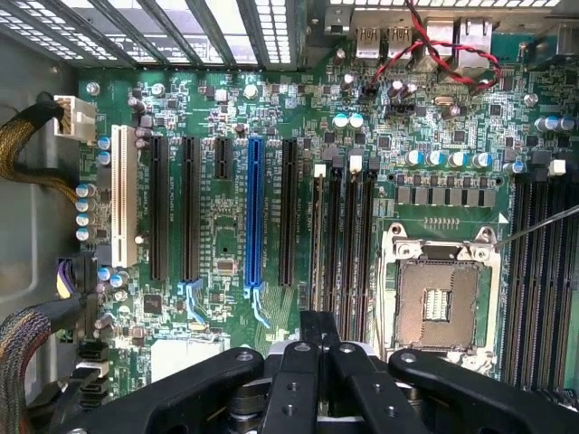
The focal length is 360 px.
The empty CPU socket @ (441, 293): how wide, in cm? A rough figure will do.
I'd estimate 5 cm.
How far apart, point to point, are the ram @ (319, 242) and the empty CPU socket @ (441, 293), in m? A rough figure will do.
approx 0.08 m
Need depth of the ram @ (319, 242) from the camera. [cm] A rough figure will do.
22 cm or so.
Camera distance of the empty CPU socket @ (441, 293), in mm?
Looks like 224 mm.
